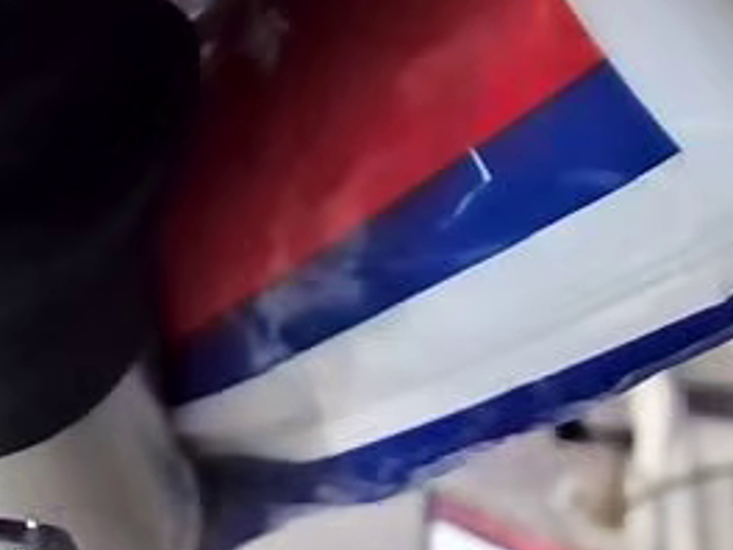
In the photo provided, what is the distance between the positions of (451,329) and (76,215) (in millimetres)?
36

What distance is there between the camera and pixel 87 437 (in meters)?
0.088

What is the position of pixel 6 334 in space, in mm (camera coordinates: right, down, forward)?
(-33, 6, 74)

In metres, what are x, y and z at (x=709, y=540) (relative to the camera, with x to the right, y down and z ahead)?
(0.336, 0.262, 0.894)

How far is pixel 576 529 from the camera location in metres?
0.929

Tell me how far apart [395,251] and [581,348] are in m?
0.019

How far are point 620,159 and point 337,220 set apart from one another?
1.03 inches

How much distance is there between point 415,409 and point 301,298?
0.017 meters

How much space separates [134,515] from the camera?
9.8cm

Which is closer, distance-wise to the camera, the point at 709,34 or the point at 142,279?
the point at 709,34

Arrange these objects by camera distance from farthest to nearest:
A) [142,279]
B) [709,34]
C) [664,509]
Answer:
[664,509] → [142,279] → [709,34]

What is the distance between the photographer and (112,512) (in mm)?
96

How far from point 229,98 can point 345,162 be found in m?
0.015

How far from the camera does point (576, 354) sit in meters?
0.080

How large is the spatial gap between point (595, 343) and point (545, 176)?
1.8 cm

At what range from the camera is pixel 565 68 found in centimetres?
6.4

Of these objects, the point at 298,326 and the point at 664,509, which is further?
the point at 664,509

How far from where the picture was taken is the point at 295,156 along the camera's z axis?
8.0 cm

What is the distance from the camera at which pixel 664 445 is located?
3.048 ft

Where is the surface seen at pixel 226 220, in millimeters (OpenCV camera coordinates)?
(-15, -6, 86)

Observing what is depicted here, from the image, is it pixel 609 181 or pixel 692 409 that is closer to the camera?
pixel 609 181

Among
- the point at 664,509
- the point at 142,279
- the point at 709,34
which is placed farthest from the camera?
the point at 664,509

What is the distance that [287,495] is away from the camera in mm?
103
